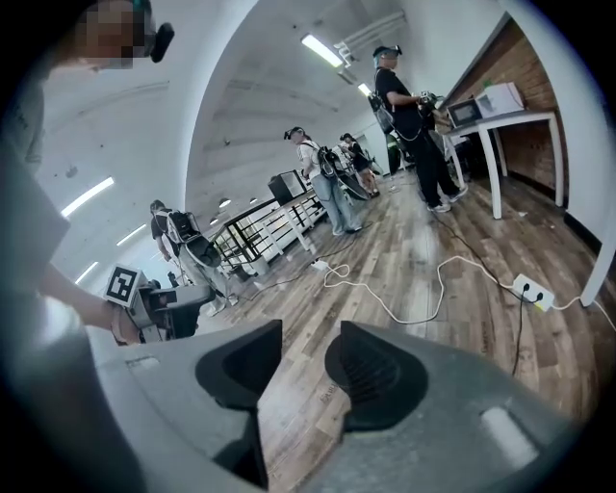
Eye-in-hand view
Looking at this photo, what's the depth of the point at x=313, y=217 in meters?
Around 3.76 meters.
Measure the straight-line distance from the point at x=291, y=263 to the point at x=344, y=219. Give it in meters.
Around 0.99 meters.
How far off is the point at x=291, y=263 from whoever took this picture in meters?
Around 2.09 meters.
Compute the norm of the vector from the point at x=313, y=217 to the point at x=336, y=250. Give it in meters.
Around 2.21 meters.
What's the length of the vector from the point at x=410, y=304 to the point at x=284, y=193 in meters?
Around 2.31 meters.
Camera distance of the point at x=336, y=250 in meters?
Around 1.72 meters.
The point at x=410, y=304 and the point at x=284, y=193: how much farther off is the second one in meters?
Around 1.71 meters.
